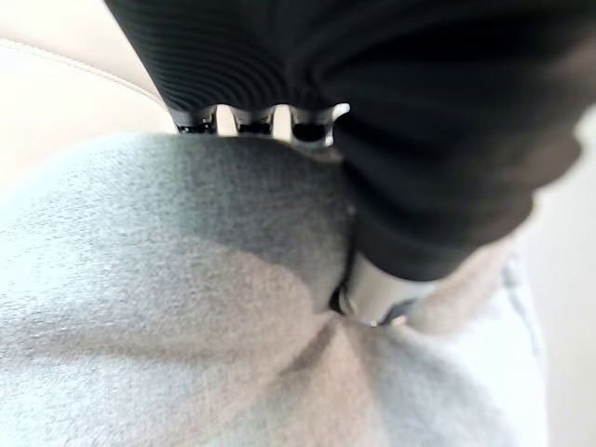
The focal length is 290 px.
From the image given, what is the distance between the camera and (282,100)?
0.082 meters

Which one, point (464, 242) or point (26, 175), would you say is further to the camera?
point (26, 175)

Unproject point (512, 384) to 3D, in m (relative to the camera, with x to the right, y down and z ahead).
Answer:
(0.086, 0.059, 0.120)

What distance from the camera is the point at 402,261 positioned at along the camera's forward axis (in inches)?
2.93

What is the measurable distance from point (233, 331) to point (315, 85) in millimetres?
76

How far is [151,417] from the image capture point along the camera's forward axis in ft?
0.276

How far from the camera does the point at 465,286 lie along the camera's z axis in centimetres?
13.9

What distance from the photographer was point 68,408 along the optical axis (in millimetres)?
78

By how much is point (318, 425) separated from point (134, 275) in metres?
0.079

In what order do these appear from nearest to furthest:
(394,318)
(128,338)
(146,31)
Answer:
(146,31)
(128,338)
(394,318)

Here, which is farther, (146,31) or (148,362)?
(148,362)

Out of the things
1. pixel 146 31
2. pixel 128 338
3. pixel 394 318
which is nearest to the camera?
pixel 146 31

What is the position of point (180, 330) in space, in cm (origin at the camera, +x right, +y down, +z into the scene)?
(-3.9, 2.8, 9.1)

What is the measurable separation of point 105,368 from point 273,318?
1.97 inches

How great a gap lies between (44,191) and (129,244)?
0.029 m

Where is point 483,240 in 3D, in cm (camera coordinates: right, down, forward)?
(3.8, 0.0, 6.3)

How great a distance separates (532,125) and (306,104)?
2.29 inches

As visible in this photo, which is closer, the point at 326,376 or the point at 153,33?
the point at 153,33

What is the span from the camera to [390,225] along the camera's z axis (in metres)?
0.067

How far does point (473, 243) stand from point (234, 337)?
0.075 meters

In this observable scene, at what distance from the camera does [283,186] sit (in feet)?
0.308

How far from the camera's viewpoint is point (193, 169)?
0.094 m

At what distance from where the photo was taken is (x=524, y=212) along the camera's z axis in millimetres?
59
